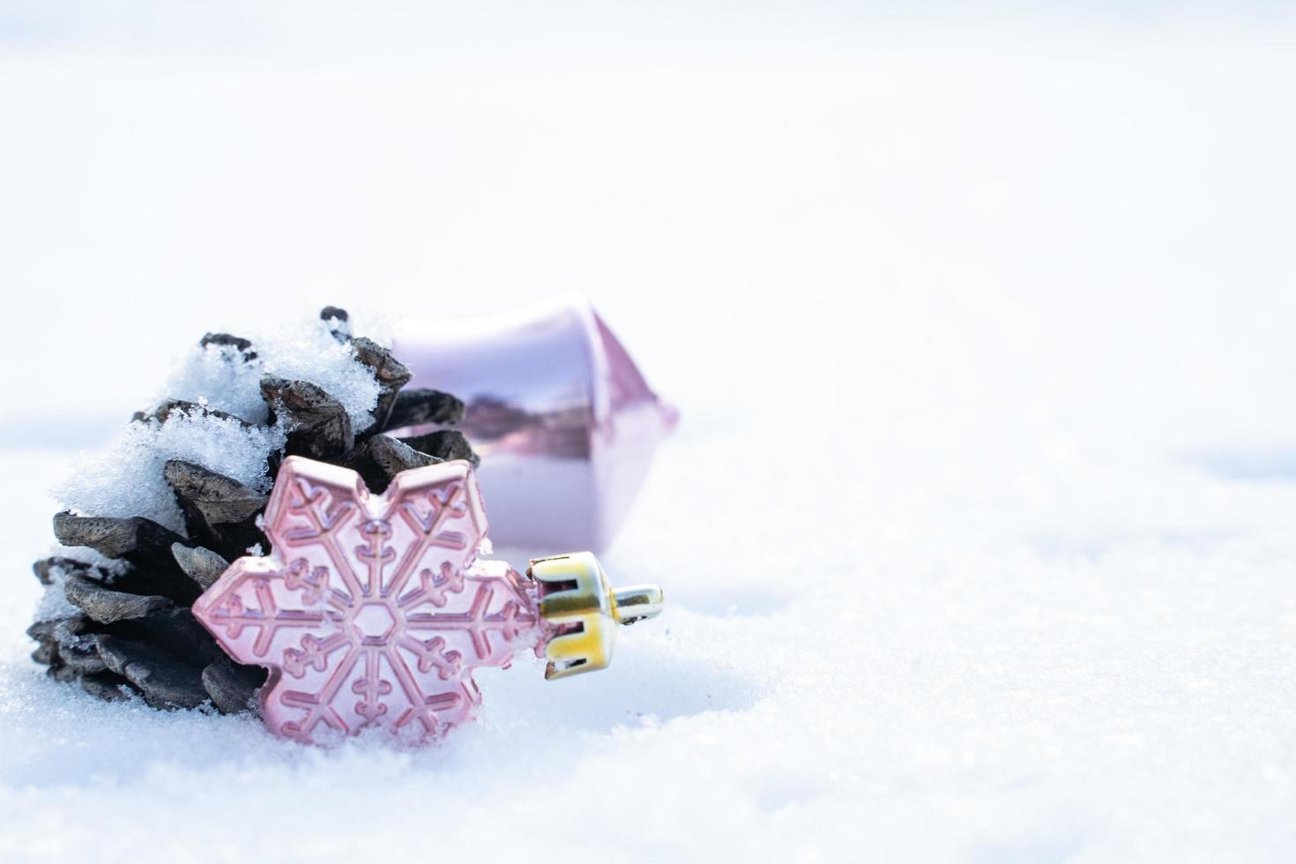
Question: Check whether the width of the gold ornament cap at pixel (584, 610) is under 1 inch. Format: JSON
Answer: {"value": true}

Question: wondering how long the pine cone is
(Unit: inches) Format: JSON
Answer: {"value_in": 2.4}

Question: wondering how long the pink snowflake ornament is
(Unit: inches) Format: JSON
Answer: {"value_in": 2.3}

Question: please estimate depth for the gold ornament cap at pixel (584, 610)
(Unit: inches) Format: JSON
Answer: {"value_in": 9.7}

